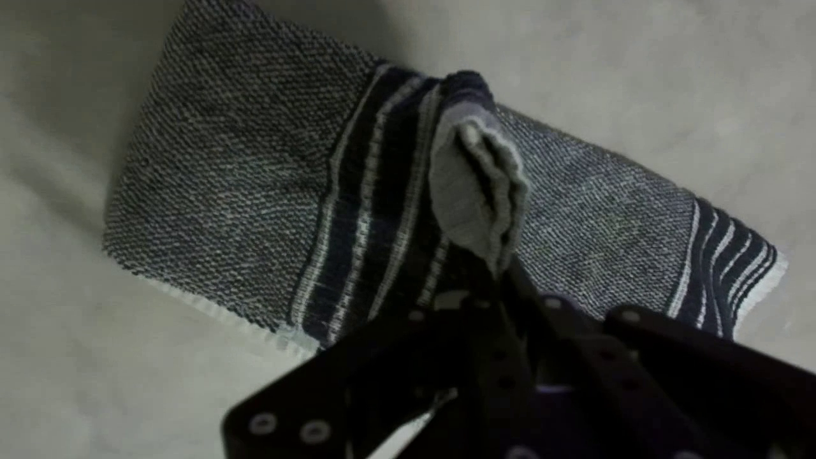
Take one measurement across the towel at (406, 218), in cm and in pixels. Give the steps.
True size: about 44.7 cm
Endpoints: (133, 134), (740, 321)
Size in the image = sqrt((740 - 133)^2 + (321 - 134)^2) = 635 px
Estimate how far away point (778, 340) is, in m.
0.415
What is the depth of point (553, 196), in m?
0.307
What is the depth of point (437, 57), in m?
0.290
